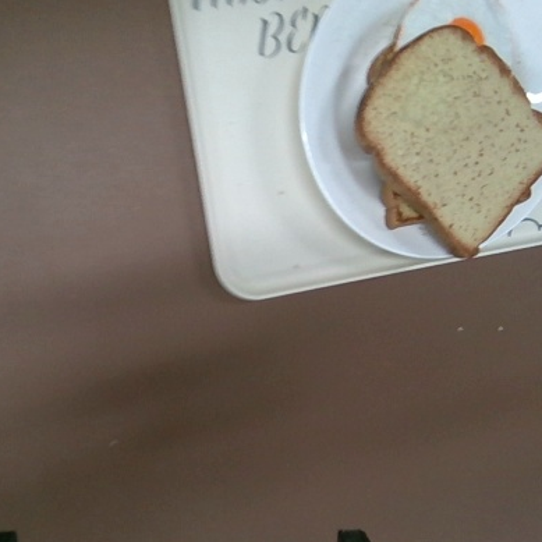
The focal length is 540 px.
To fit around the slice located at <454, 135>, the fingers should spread 13.9 cm.
